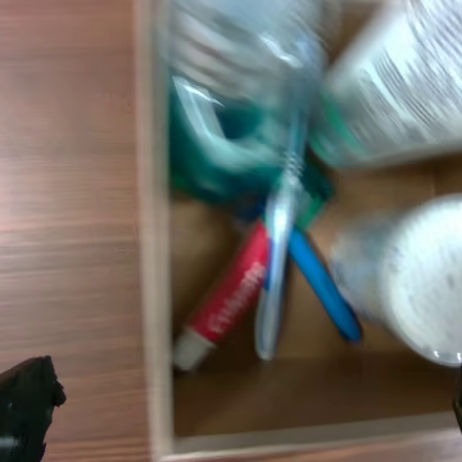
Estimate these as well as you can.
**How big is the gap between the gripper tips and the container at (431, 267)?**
13.5 centimeters

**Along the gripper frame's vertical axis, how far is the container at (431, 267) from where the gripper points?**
down by 3.1 centimeters

